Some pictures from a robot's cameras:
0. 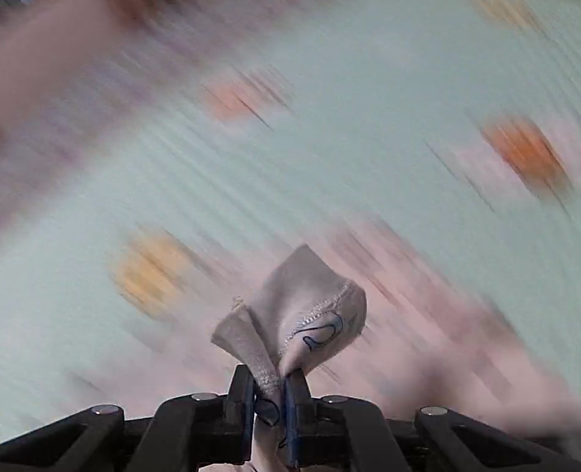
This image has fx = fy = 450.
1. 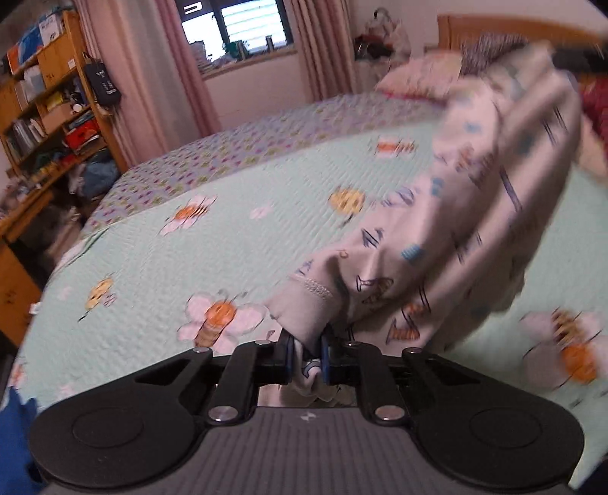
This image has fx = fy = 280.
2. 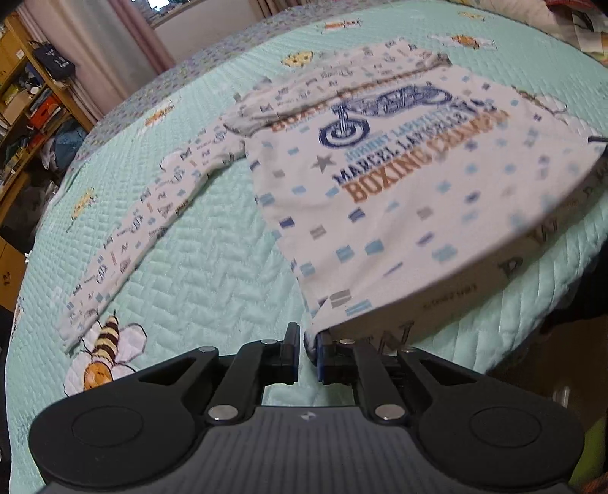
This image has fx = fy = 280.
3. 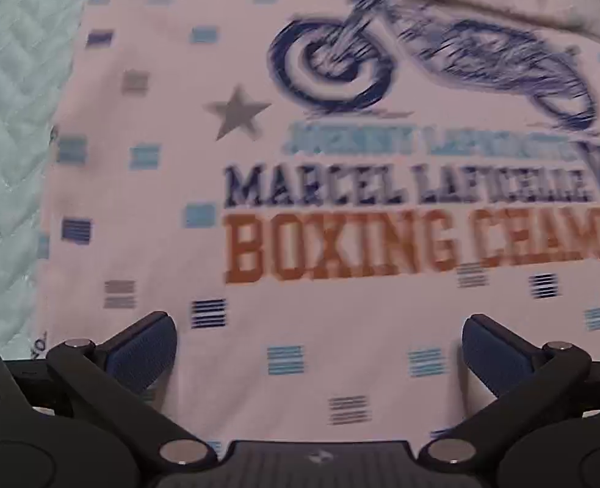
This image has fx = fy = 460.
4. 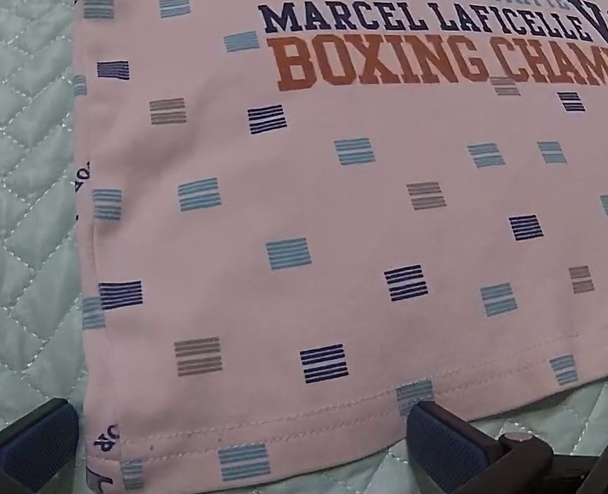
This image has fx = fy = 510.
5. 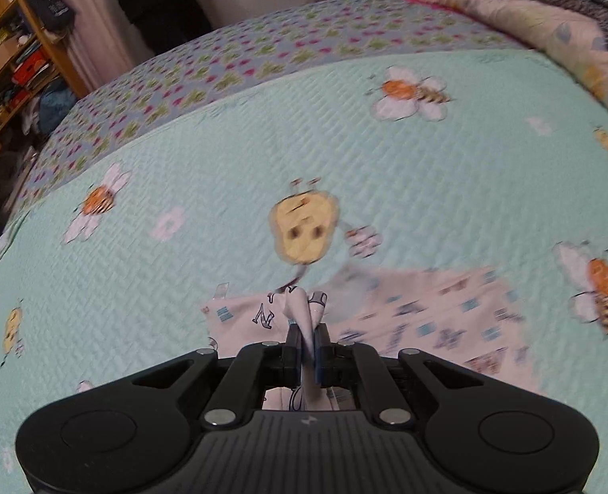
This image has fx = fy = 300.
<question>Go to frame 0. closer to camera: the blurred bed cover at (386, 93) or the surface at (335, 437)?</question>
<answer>surface at (335, 437)</answer>
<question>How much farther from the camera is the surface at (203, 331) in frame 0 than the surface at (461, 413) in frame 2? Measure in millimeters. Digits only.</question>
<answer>284</answer>
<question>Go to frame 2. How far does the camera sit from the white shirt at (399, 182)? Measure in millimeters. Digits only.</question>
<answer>229</answer>
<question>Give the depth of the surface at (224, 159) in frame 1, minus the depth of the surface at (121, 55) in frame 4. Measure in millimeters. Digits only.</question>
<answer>807</answer>
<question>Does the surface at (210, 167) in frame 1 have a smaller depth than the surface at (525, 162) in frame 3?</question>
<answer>No.</answer>
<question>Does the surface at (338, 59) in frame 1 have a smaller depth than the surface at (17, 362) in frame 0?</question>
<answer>No.</answer>
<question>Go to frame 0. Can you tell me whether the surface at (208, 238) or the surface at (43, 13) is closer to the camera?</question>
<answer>surface at (208, 238)</answer>
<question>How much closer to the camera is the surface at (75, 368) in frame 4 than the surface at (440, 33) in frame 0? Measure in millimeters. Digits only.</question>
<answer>413</answer>
